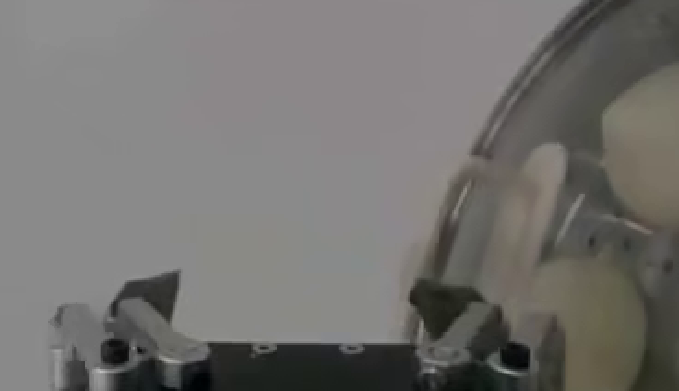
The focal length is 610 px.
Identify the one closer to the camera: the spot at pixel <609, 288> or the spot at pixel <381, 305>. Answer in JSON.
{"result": "spot at pixel <609, 288>"}
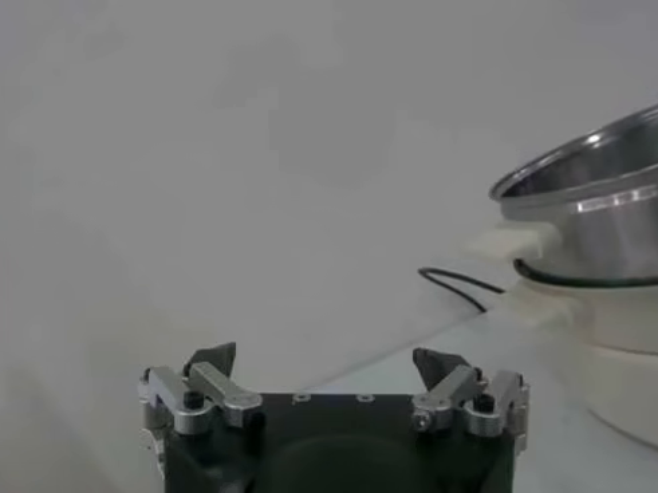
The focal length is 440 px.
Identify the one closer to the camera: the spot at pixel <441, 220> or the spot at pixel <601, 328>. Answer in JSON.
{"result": "spot at pixel <601, 328>"}
